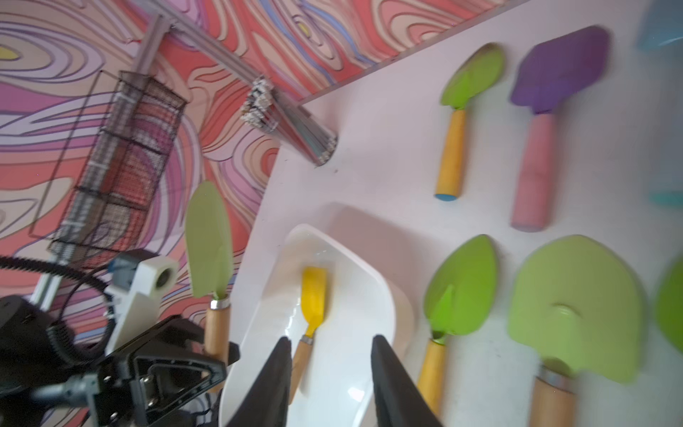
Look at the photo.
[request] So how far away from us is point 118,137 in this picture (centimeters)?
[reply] It's roughly 53.9 centimeters from the lens.
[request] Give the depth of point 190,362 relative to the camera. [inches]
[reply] It's roughly 8.9 inches from the lens.
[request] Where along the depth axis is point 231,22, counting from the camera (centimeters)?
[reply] I'd estimate 59.3 centimeters.
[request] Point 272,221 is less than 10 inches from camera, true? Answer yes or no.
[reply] No.
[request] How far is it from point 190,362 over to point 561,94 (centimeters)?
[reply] About 42.0 centimeters apart.
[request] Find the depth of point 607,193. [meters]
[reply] The camera is 0.198 meters from point 607,193.
